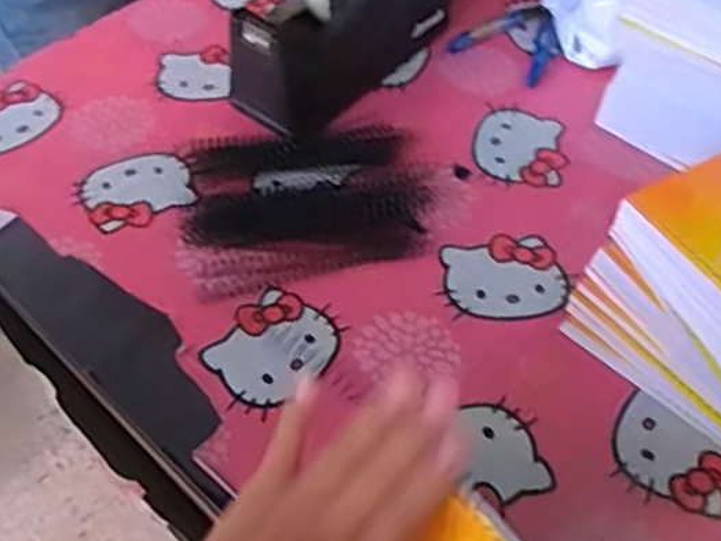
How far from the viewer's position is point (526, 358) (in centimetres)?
51.1

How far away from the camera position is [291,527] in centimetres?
37.2

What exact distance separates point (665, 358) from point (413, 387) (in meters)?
0.20

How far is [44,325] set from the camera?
1.776ft

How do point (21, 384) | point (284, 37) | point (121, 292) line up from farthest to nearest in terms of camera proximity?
point (21, 384)
point (284, 37)
point (121, 292)

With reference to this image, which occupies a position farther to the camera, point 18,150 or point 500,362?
point 18,150

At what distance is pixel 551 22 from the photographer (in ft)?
2.40

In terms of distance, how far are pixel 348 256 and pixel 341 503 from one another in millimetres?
224

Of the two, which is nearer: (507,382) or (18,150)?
(507,382)

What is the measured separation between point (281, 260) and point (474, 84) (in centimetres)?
24.7

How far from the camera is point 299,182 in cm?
60.2

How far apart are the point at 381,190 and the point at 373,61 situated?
0.13 m

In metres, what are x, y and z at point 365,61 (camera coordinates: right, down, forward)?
(0.004, -0.168, 0.650)

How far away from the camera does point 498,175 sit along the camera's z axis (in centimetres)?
61.5

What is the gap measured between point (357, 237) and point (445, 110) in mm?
154

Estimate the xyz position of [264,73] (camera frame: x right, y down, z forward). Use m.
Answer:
(-0.073, -0.151, 0.625)

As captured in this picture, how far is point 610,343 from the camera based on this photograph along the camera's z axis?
19.97 inches

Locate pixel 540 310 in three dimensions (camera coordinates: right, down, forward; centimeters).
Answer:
(11.9, 2.7, 53.7)

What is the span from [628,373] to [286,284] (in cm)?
22.8

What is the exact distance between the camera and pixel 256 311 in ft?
1.76

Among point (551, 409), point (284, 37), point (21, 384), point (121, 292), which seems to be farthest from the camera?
point (21, 384)

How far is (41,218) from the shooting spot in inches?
23.24
